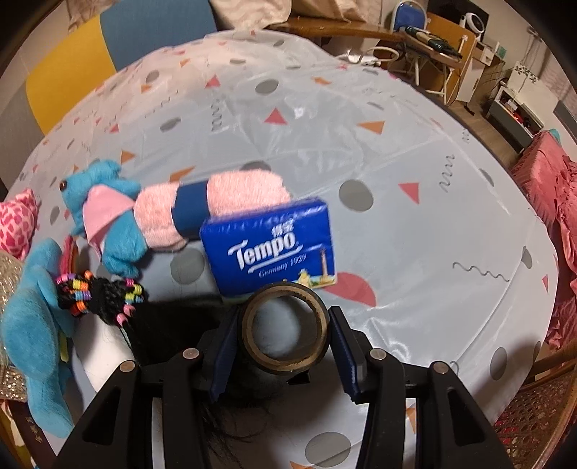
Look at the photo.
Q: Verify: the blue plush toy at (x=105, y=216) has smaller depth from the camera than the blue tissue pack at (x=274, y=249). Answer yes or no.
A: no
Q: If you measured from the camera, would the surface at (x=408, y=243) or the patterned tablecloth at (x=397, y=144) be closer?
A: the surface at (x=408, y=243)
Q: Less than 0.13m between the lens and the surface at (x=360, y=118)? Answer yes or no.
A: no
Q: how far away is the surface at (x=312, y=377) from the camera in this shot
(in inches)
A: 4.8in
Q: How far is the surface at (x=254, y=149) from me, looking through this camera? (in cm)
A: 20.2cm
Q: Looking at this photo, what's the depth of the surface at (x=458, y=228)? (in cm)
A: 15.8cm
